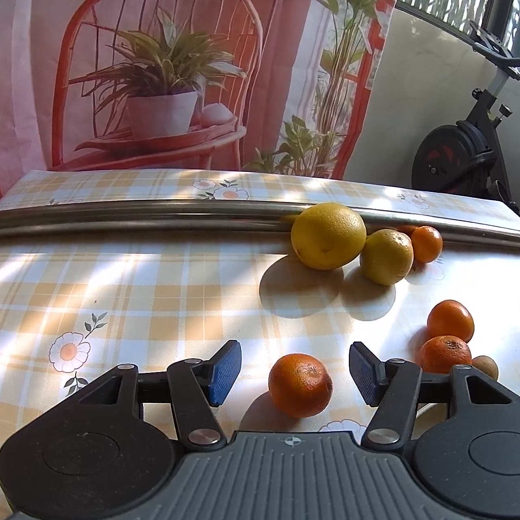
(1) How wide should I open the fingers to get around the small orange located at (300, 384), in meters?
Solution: 0.03 meters.
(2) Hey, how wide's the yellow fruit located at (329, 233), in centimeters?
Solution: 6 centimeters.
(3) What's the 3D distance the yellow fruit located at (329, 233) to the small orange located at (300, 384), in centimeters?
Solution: 12 centimeters.
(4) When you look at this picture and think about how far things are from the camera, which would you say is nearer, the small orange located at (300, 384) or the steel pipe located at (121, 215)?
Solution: The small orange.
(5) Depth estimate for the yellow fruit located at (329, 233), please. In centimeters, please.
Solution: 22 centimeters.
